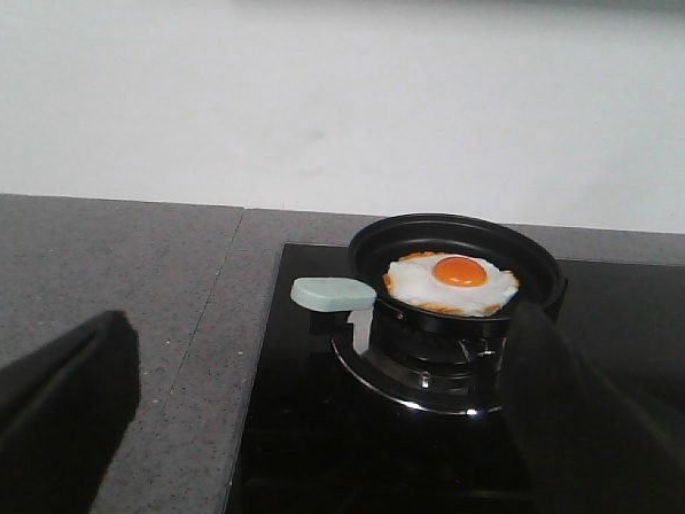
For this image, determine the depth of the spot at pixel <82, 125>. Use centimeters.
67.4 centimeters.
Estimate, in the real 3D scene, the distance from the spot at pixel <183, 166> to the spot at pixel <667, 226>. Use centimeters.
63.2 centimeters.
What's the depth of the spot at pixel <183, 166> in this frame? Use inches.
27.7 inches.
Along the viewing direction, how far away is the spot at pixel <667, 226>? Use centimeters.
74.8 centimeters.
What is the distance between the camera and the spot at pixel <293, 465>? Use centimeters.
37.1 centimeters.
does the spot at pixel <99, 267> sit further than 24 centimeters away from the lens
Yes.
